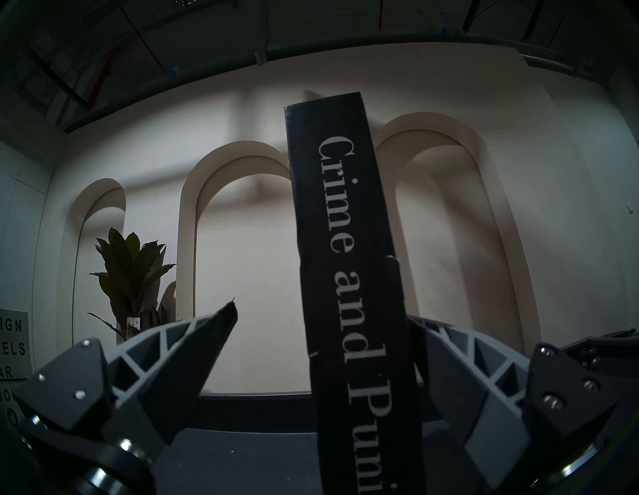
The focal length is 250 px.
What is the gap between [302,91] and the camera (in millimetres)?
1703

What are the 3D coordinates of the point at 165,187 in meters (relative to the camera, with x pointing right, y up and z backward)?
(-1.079, 0.438, -1.636)

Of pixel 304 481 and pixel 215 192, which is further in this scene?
pixel 215 192

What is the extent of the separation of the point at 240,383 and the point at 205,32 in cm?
413.6

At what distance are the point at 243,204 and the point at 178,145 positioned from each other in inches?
27.31

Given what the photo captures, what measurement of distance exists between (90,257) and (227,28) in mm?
3262

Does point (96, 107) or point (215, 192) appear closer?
point (215, 192)

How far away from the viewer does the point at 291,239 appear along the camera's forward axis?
1.63 meters

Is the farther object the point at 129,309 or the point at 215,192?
the point at 215,192

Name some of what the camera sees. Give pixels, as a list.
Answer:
- tall black hardback book (346, 225)

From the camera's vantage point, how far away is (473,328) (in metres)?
1.35

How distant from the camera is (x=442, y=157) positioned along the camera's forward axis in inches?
64.94

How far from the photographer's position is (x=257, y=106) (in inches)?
67.57

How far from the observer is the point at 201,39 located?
111.20 inches

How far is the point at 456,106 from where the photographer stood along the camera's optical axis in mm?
1524

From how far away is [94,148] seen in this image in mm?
1896

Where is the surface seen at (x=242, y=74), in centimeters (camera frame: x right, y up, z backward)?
(-60.5, 143.9, -183.5)

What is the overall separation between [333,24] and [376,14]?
623mm
